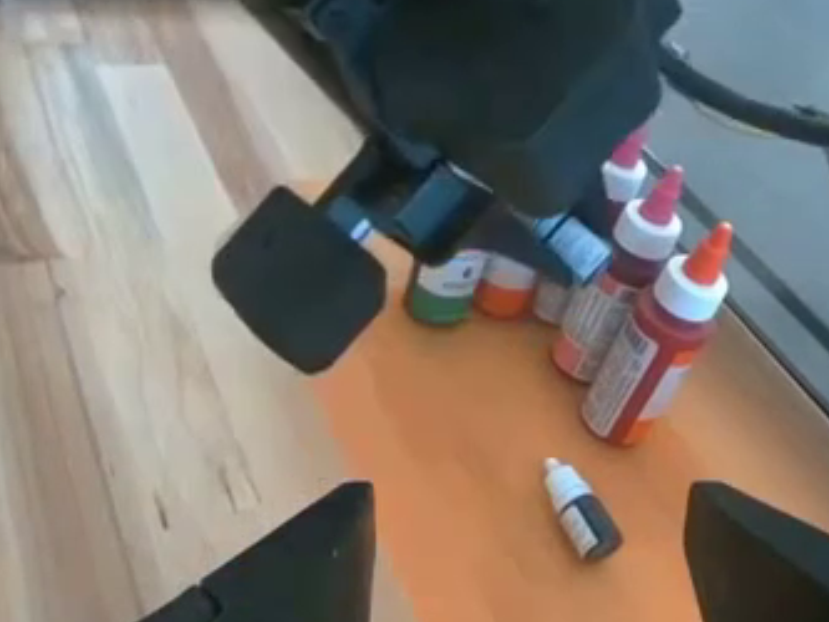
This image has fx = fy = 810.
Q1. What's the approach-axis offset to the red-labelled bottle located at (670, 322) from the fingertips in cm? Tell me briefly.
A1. 22.9 cm along the approach axis.

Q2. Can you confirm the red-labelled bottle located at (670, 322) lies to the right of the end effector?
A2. Yes.

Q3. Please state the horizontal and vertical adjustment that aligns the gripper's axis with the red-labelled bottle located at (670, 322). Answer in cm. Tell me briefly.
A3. Shift 7.9 cm right and 4.3 cm down.

